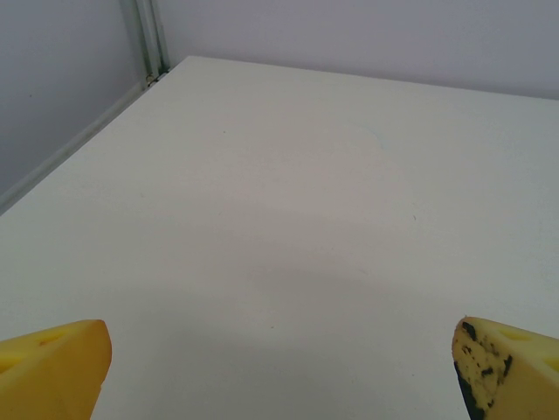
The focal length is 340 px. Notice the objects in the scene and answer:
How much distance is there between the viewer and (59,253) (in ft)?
0.712

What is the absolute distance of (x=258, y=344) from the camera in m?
0.177

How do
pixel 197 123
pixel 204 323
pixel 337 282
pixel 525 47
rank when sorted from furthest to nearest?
pixel 525 47 > pixel 197 123 > pixel 337 282 > pixel 204 323

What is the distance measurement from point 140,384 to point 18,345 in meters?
0.101

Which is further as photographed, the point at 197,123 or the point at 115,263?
the point at 197,123

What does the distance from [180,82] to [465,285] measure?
0.354 meters

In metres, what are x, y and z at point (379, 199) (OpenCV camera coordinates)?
(0.078, -0.008, 0.258)

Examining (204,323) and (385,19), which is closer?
(204,323)

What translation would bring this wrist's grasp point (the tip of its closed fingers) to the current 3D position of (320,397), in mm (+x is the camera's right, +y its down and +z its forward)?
(19, 53, 66)

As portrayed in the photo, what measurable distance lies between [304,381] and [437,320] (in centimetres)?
8.2

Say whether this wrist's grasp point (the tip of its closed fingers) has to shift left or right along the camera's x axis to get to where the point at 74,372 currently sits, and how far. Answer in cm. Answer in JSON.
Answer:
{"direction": "left", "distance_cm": 5.1}

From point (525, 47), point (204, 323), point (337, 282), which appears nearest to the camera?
point (204, 323)

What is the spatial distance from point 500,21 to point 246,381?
1.416 ft

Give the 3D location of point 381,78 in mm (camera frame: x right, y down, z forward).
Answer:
(130, -163, 422)

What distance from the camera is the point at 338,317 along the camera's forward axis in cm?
18.9

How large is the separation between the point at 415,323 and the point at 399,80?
0.338 m

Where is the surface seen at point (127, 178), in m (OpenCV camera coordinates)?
(-0.118, -0.025, 0.271)

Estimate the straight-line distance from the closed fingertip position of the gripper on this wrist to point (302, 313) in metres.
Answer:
0.101

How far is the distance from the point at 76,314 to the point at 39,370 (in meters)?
0.133

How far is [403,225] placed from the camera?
24.0 cm

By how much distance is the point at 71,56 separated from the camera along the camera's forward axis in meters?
0.365

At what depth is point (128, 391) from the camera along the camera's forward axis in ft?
0.525

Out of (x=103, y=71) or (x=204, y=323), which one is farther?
(x=103, y=71)

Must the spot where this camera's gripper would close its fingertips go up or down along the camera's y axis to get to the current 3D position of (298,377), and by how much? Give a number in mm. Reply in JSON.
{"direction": "down", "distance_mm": 47}

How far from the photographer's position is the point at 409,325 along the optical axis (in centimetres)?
18.6

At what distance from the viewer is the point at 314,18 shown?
0.407 m

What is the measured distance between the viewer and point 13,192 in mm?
324
